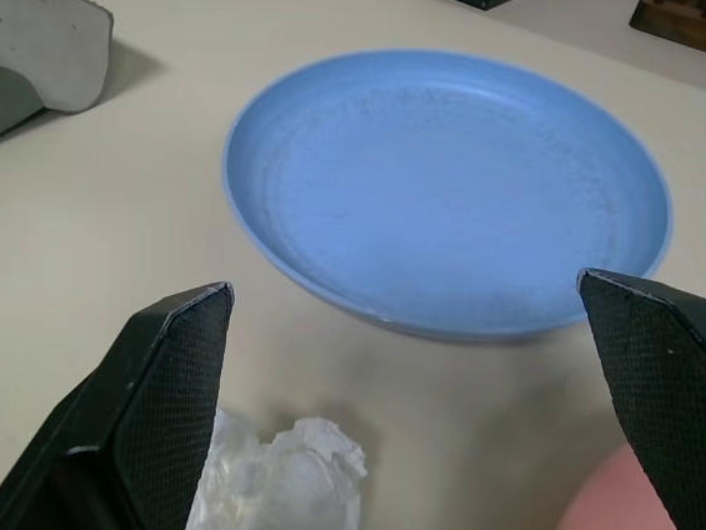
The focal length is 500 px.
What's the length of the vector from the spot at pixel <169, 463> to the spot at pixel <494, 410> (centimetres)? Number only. 12
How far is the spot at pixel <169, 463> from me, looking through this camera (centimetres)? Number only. 7
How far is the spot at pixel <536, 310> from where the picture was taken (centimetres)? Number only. 19
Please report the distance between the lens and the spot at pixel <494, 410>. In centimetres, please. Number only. 17
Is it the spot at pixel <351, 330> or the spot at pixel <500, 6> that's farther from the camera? spot at pixel <500, 6>
